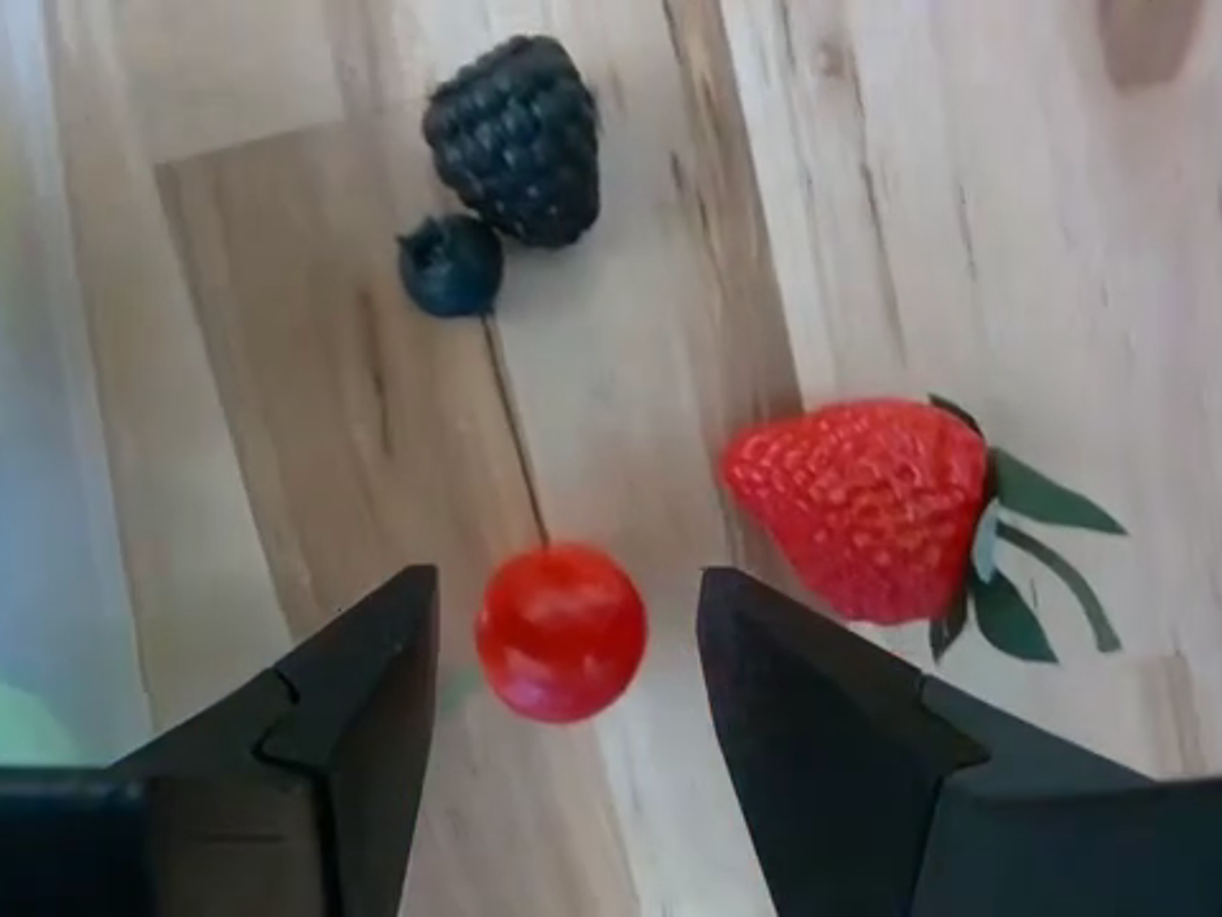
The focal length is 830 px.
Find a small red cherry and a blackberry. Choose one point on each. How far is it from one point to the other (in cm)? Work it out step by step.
Small red cherry: at (558, 632), depth ≈ 11.1 cm
Blackberry: at (515, 103), depth ≈ 10.1 cm
Difference in the image plane ≈ 6.7 cm
Depth difference = 11.1 - 10.1 = 1.0 cm
Straight-line distance = √(difference in the image plane² + depth difference²) = √(6.7² + 1.0²) = 6.8 cm
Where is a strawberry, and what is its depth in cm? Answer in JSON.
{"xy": [861, 505], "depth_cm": 10.6}
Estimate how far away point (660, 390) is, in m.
0.127
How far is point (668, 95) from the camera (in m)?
0.122
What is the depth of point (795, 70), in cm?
12.2
